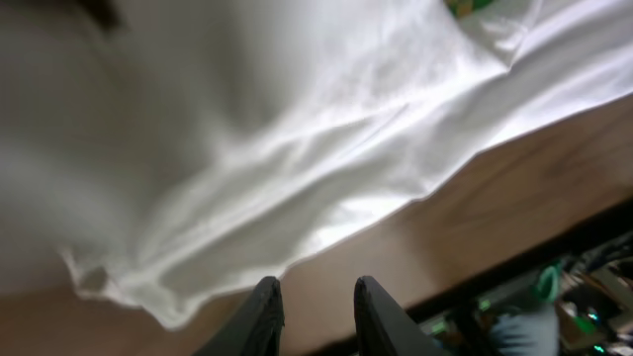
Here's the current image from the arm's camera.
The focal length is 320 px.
(1) Give the two-axis move, ignoring depth, that centers the gripper on the white cloth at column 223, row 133. Answer in a sentence.
Solution: Adjust 4.2 centimetres left and 2.7 centimetres up.
(2) How far must the end effector move forward until its tips are level with the white cloth? Tell me briefly.
Solution: 6.6 centimetres.
